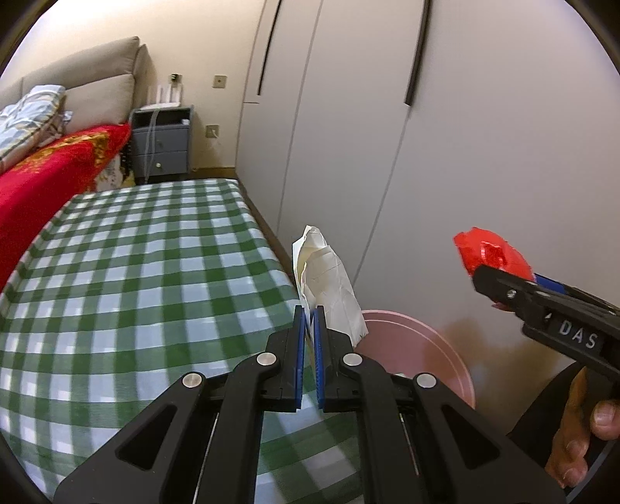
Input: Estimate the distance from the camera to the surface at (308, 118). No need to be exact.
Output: 60 centimeters
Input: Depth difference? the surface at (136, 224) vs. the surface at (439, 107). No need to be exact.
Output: 9 centimeters
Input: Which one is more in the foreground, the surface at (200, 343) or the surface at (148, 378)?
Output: The surface at (148, 378)
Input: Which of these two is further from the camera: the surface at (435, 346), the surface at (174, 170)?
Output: The surface at (174, 170)
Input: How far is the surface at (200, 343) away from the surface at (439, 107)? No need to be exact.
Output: 44 centimeters
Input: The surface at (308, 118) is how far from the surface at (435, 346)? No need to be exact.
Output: 64 centimeters
